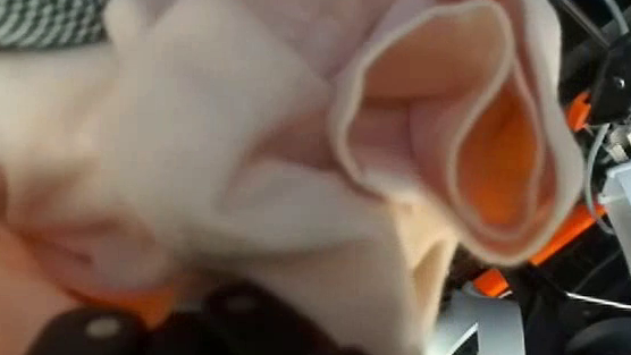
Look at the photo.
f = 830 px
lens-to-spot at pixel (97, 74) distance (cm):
13
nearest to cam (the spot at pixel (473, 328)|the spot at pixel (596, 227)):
spot at pixel (473, 328)
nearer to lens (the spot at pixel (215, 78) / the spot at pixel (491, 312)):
spot at pixel (215, 78)
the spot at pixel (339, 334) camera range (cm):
13
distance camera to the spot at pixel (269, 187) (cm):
13
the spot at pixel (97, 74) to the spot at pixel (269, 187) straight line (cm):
3
